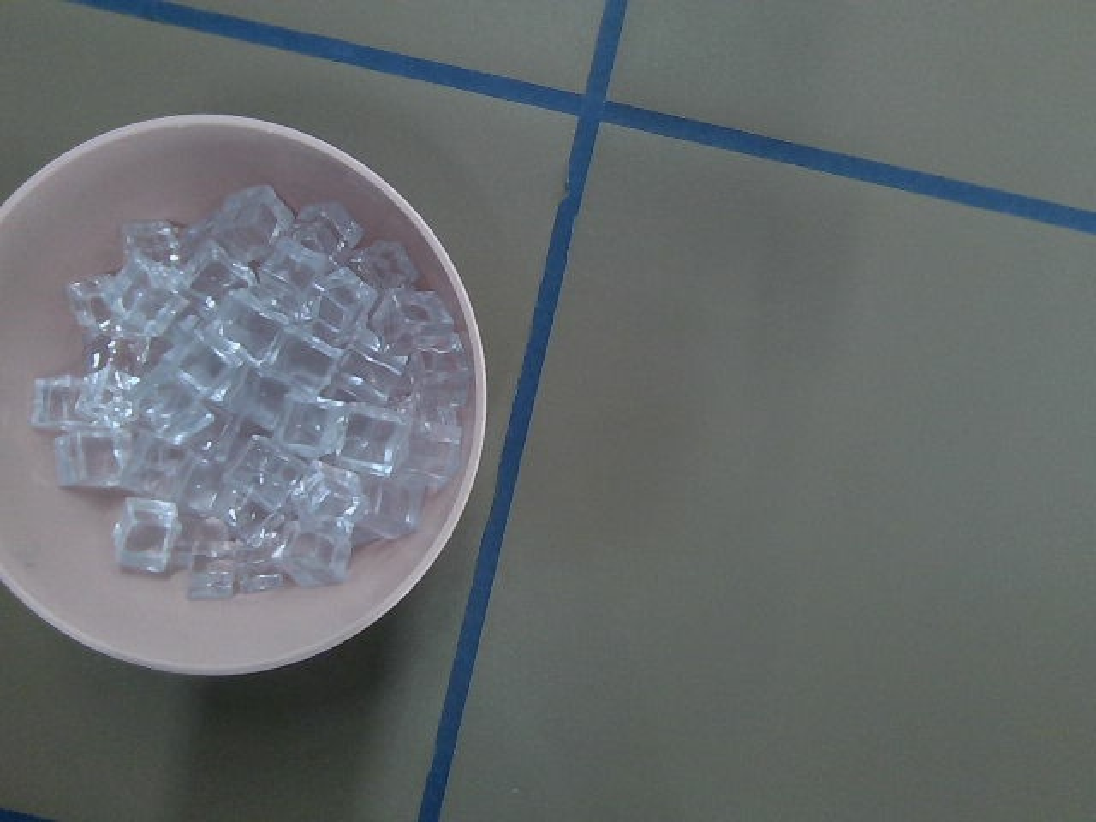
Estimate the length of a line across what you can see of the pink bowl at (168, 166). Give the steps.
Real size ≈ 20.0 cm
Opposite edges: (243, 119), (243, 672)
Size in pixels = 672 - 119 = 553 px
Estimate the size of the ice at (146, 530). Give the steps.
Real size ≈ 2.9 cm
Opposite edges: (139, 568), (153, 500)
Size in pixels = √((153 - 139)² + (568 - 500)²) = 69 px
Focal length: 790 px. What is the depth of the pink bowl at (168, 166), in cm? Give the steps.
Depth = focal length · real size / size in pixels = 790 · 20.0 / 553 = 28.6 cm
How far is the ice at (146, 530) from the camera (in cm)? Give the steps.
Depth = focal length · real size / size in pixels = 790 · 2.9 / 69 = 33.2 cm
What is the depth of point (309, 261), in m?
0.33
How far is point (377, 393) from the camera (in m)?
0.33
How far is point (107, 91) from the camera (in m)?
0.38
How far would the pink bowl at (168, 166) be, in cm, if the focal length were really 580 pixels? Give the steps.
Depth = focal length · real size / size in pixels = 580 · 20.0 / 553 = 21.0 cm
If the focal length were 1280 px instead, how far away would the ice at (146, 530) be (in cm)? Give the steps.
Depth = focal length · real size / size in pixels = 1280 · 2.9 / 69 = 53.8 cm
